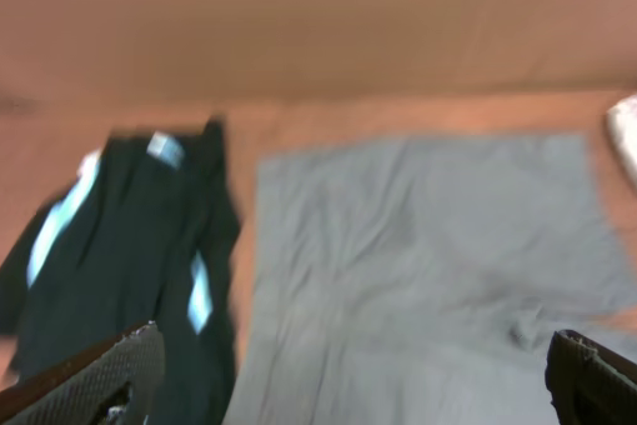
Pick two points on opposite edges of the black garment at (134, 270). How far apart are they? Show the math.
Real size: about 31.6 cm
Opposite edges: (0, 267), (228, 273)
Size in the image = sqrt((228 - 0)^2 + (273 - 267)^2) = 228 px
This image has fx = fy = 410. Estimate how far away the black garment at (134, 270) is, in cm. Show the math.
Depth = focal length * real size / size in the image = 410 * 31.6 / 228 = 56.8 cm
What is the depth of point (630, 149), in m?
0.629
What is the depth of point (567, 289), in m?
0.564
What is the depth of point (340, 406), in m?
0.498
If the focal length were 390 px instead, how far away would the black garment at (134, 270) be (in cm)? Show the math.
Depth = focal length * real size / size in the image = 390 * 31.6 / 228 = 54.1 cm
